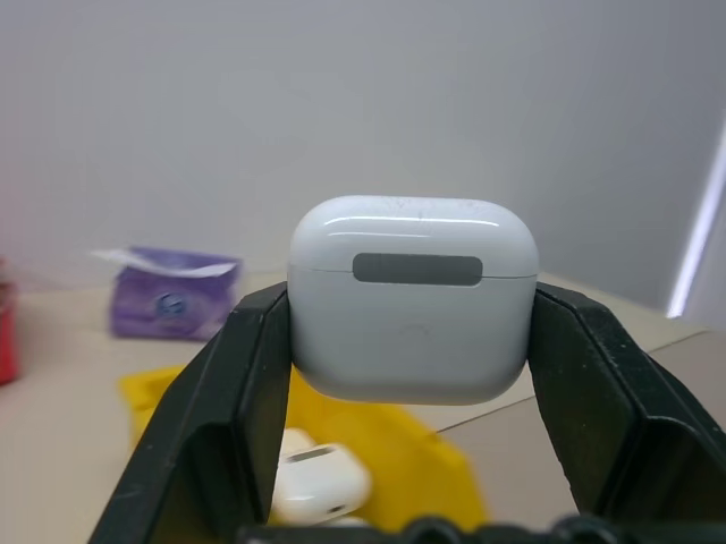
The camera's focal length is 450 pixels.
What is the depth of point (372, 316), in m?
0.086
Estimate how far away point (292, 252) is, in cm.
8.6
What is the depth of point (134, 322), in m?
0.428
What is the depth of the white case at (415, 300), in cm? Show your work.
Real size ≈ 4.7 cm
Edge pixels: (290, 296), (531, 304)
Size in pixels = √((531 - 290)² + (304 - 296)²) = 241 px
Depth = focal length · real size / size in pixels = 450 · 4.7 / 241 = 8.8 cm
